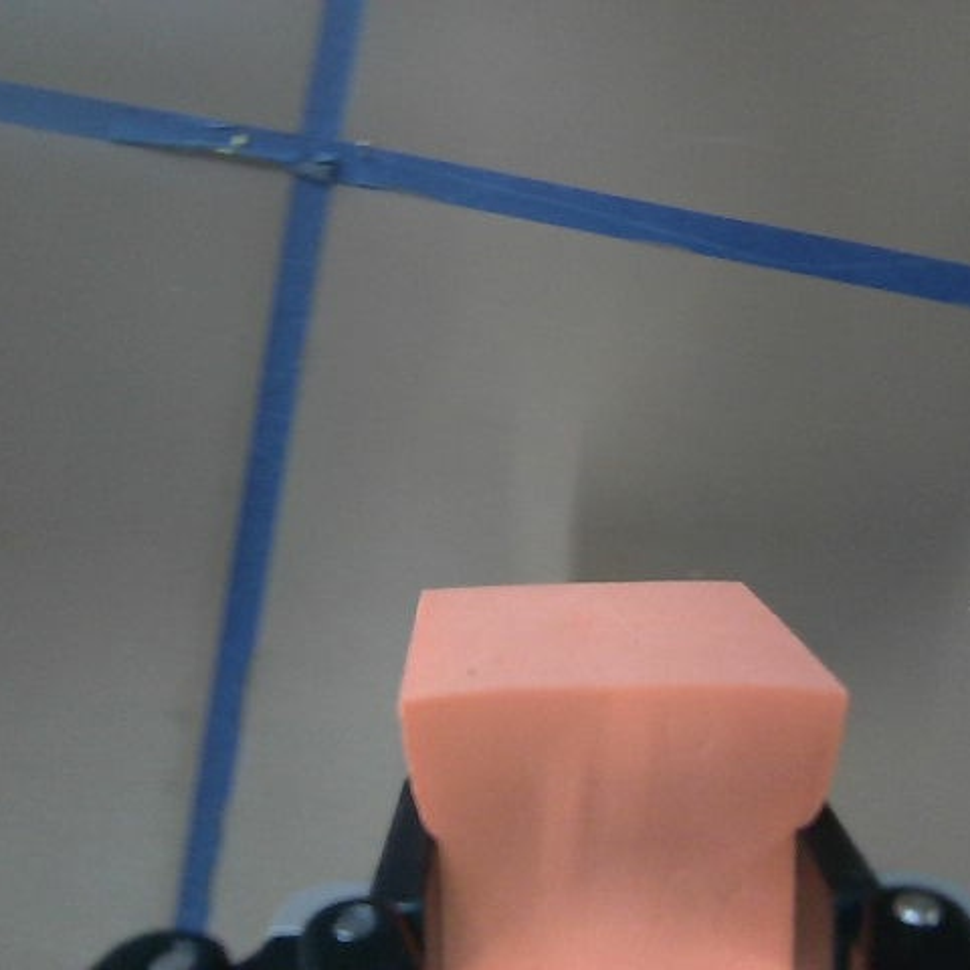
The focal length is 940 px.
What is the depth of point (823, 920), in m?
0.121
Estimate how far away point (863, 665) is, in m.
0.240
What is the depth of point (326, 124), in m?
0.231
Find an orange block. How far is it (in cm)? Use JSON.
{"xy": [623, 746], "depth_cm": 12.8}
